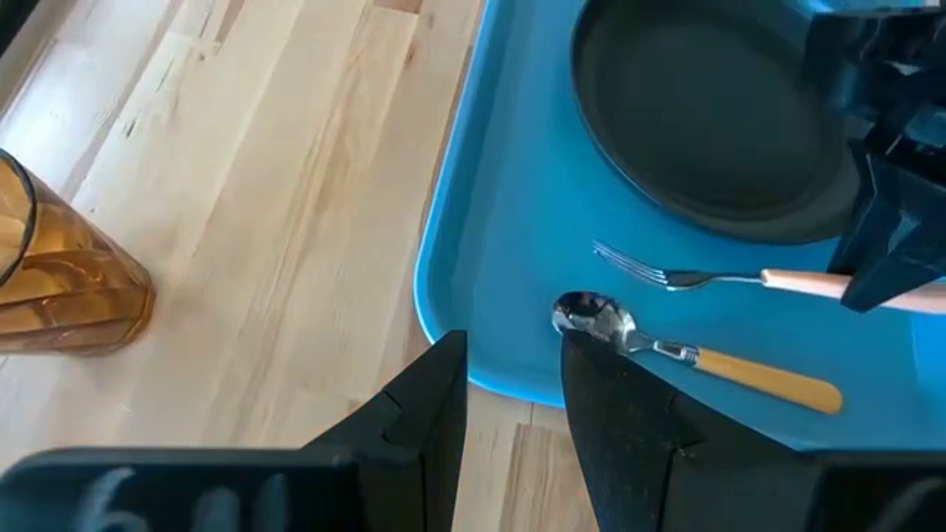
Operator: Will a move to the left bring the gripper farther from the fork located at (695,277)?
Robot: yes
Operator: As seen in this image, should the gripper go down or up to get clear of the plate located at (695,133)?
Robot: down
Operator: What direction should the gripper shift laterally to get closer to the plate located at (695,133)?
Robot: right
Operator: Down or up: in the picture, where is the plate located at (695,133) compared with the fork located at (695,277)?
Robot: up
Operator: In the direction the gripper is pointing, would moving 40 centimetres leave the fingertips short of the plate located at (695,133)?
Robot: no
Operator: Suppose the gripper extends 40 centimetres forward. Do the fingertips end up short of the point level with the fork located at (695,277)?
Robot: no
